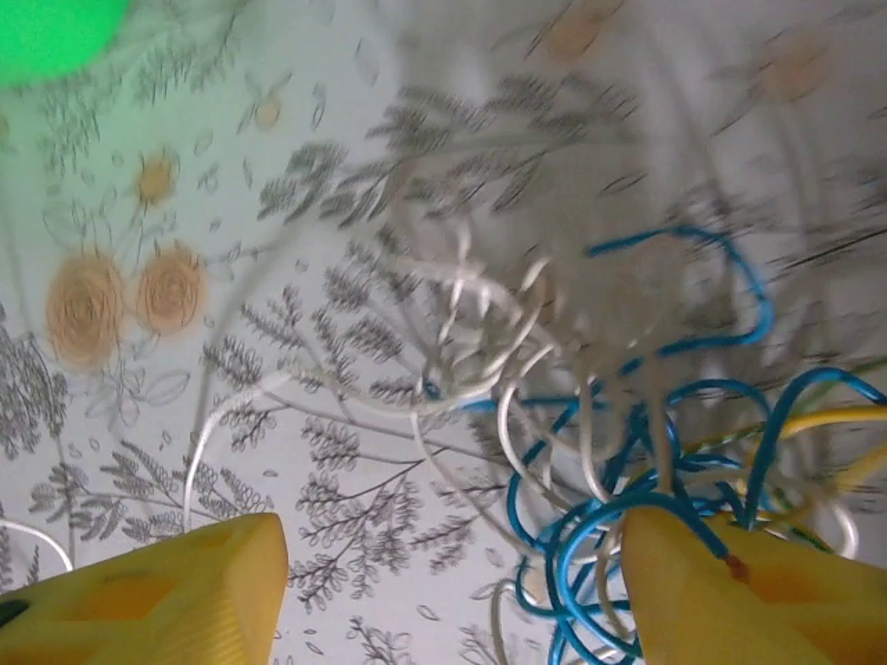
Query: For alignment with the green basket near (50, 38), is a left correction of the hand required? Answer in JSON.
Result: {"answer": true}
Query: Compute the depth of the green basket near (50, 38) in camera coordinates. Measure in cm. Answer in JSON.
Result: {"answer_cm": 17}
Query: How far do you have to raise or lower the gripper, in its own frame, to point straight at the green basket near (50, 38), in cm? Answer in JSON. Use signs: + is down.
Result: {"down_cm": -8}
